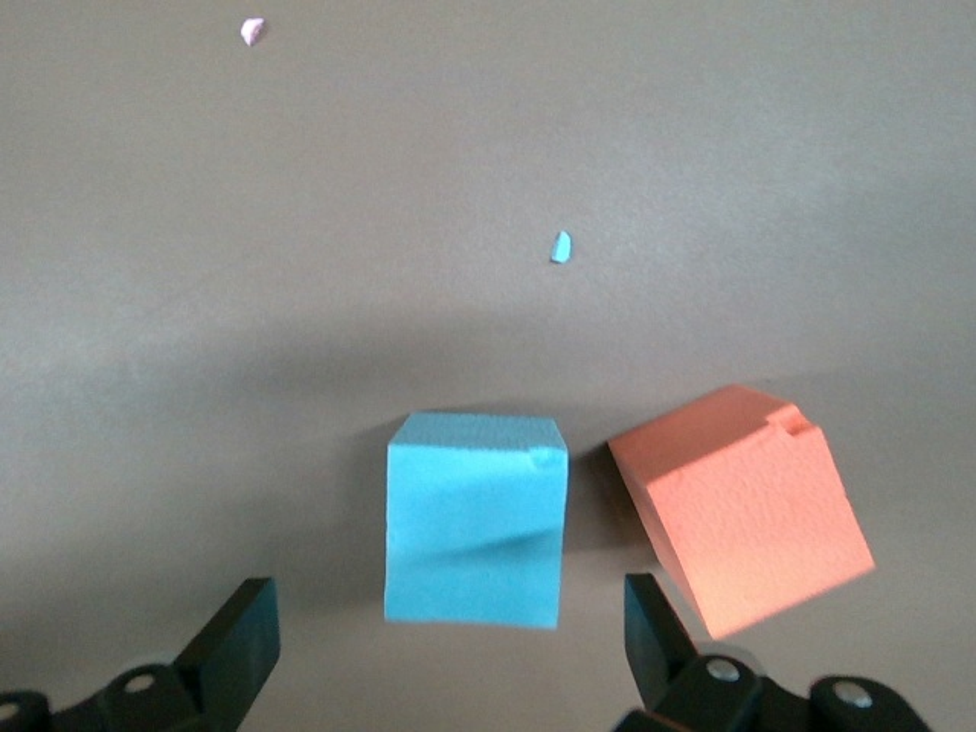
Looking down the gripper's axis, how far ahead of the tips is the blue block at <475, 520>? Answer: Something like 3.6 centimeters.
